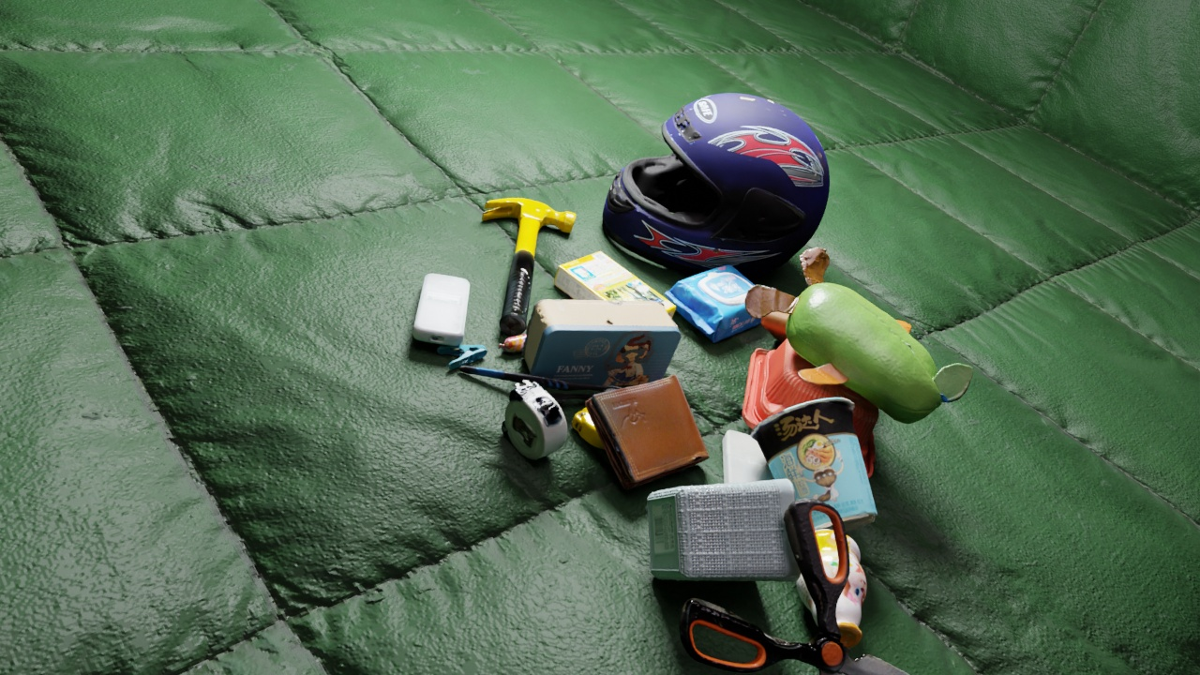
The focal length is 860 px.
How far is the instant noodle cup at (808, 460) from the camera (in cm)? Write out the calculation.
Edges: (821, 398), (850, 528)
True span ≈ 13.6 cm
Span in pixels = √((850 - 821)² + (528 - 398)²) = 133 px
Distance = focal length × true span / span in pixels = 860 × 13.6 / 133 = 87.9 cm
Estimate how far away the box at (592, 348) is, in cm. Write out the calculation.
Edges: (524, 341), (677, 346)
True span ≈ 17.2 cm
Span in pixels = √((677 - 524)² + (346 - 341)²) = 153 px
Distance = focal length × true span / span in pixels = 860 × 17.2 / 153 = 96.7 cm
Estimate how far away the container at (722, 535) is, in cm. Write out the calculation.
Edges: (648, 529), (785, 529)
True span ≈ 12.3 cm
Span in pixels = 785 - 648 = 137 px
Distance = focal length × true span / span in pixels = 860 × 12.3 / 137 = 77.2 cm
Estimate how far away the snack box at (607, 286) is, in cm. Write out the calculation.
Edges: (554, 285), (674, 305)
True span ≈ 15.8 cm
Span in pixels = √((674 - 554)² + (305 - 285)²) = 122 px
Distance = focal length × true span / span in pixels = 860 × 15.8 / 122 = 111.4 cm
